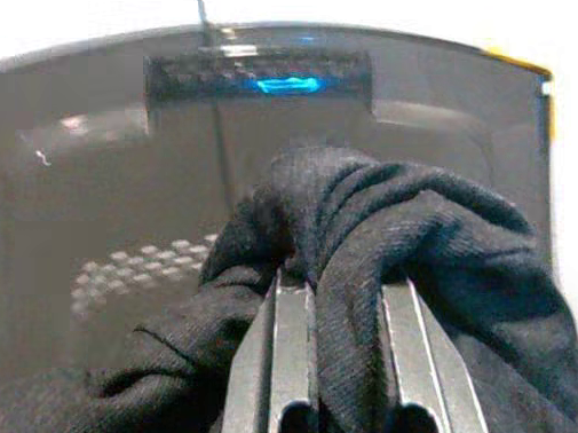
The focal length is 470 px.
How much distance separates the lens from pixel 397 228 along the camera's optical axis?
0.087 m

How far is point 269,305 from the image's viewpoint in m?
0.088

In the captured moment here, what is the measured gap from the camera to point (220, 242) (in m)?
0.120

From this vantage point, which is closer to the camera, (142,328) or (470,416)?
(470,416)

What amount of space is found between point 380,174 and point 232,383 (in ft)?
0.173

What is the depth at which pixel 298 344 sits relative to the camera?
0.075m

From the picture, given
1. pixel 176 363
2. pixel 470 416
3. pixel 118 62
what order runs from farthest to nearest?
pixel 118 62
pixel 176 363
pixel 470 416

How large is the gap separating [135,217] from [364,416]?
221 millimetres

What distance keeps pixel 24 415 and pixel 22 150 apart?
0.204 meters

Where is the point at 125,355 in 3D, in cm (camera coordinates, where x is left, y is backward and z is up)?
(3.3, -9.4, -2.8)

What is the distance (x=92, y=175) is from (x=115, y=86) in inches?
2.05

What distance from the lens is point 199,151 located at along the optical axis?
0.273m

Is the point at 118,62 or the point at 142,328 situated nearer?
the point at 142,328

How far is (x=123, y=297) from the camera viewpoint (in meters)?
0.275

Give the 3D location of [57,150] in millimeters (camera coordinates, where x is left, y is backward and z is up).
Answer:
(130, -255, 37)

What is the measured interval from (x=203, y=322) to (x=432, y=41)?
0.281 metres

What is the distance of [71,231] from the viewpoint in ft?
0.858

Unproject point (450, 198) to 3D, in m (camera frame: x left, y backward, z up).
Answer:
(-0.034, -0.101, 0.004)

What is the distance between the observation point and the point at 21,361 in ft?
0.860

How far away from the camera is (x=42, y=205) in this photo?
0.256 m

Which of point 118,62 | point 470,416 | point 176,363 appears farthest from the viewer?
point 118,62

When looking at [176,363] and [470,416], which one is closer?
[470,416]

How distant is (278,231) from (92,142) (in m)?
0.194
